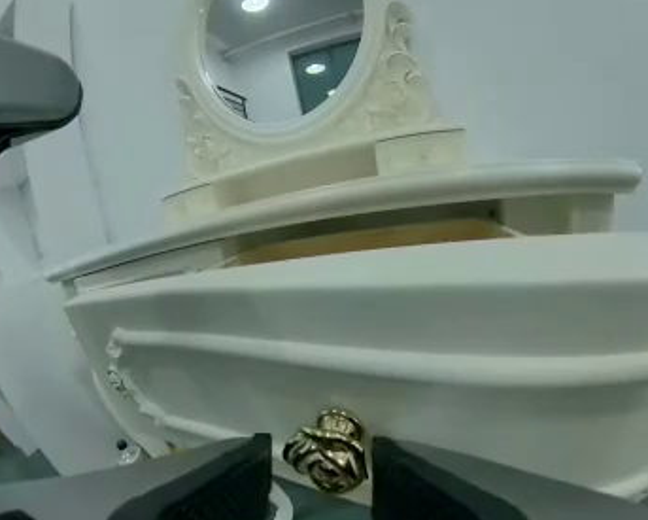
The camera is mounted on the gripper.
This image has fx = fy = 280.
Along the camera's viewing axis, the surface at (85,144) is 33 inches out.
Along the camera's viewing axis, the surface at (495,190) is 8 inches out.
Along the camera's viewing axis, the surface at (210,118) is 27 inches out.
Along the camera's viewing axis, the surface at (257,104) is 27 inches out.
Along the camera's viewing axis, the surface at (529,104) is 20 inches out.
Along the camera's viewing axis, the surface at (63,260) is 29 inches out.
